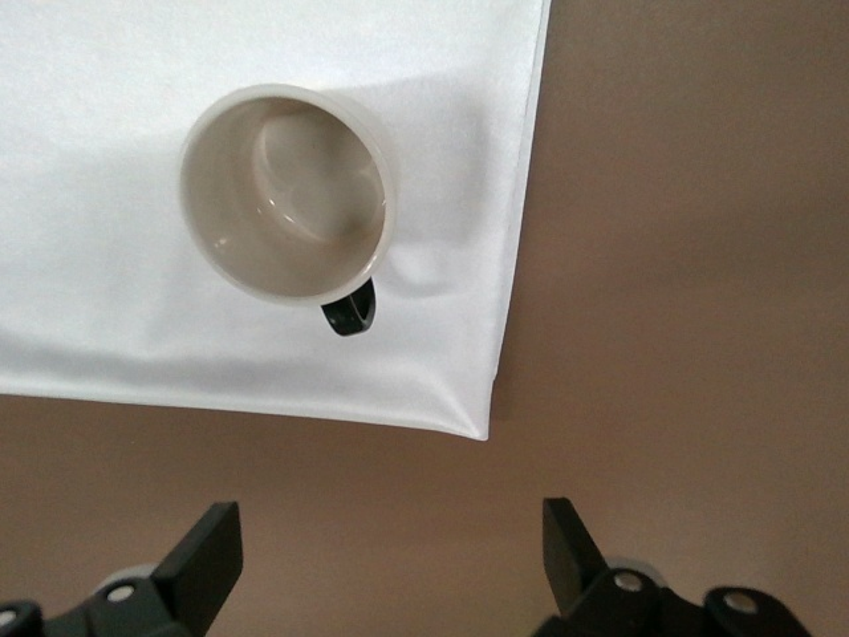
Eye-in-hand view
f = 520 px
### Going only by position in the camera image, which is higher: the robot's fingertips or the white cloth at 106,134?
The white cloth at 106,134.

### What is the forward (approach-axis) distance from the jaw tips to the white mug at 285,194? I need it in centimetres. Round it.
16 centimetres.

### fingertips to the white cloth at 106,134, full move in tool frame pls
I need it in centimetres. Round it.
Left: 17 centimetres, up: 15 centimetres and forward: 15 centimetres.

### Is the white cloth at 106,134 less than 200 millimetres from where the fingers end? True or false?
False.

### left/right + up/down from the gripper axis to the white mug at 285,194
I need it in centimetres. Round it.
Left: 7 centimetres and up: 12 centimetres.

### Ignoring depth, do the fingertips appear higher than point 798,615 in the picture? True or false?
True.

